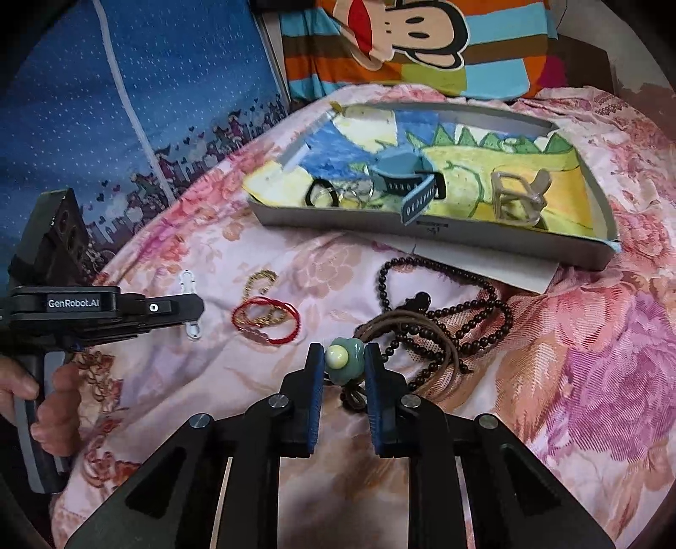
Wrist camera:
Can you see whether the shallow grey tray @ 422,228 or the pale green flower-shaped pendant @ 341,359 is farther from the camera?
The shallow grey tray lies farther out.
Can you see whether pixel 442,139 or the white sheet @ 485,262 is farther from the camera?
Pixel 442,139 lies farther out.
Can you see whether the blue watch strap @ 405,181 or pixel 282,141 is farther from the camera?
Pixel 282,141 lies farther out.
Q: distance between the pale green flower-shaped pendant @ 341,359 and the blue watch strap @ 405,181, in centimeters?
Looks like 14.3 cm.
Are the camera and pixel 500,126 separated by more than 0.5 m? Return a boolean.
false
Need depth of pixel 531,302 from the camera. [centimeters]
I'd estimate 13.7 cm.
